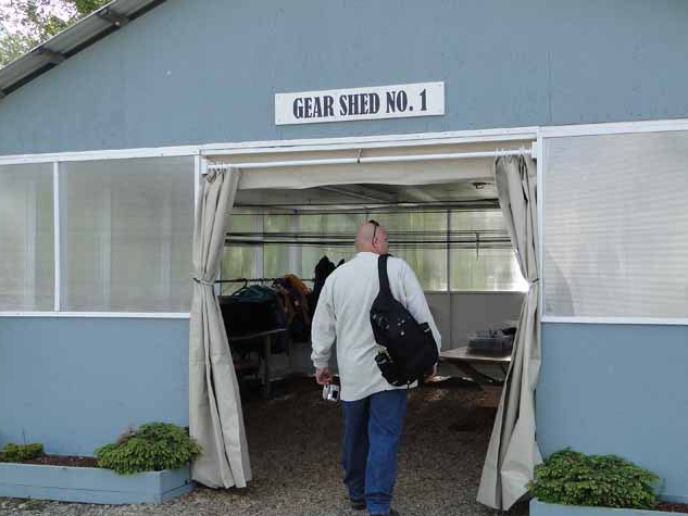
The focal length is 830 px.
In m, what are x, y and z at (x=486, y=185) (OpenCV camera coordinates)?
(1.67, -0.85, 9.72)

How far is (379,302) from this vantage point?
5.30 m

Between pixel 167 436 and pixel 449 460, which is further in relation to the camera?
pixel 449 460

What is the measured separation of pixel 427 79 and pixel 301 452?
3.70m

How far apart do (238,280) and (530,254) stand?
6.14 meters

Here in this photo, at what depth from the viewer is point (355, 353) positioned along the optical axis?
5.42 meters

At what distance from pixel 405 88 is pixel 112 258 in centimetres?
277

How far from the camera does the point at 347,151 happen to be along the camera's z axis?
616cm

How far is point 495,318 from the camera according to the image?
1205cm

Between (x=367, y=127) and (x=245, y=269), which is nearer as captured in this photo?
(x=367, y=127)

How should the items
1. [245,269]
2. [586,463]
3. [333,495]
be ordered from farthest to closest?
1. [245,269]
2. [333,495]
3. [586,463]

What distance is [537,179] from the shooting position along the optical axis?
5654mm

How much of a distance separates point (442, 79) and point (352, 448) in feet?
8.65

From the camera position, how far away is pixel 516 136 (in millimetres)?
5695

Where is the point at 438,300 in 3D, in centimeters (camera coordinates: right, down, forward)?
(142, 63, 1240)

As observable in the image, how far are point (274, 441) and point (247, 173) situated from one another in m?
2.99

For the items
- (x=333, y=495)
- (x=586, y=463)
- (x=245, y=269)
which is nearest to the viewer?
(x=586, y=463)

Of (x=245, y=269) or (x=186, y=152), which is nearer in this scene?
(x=186, y=152)

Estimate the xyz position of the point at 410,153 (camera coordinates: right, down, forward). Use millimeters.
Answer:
(482, -758, 6020)

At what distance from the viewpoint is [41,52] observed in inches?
263

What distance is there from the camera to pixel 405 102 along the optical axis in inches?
234

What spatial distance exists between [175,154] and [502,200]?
102 inches

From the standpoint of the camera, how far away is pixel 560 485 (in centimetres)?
516
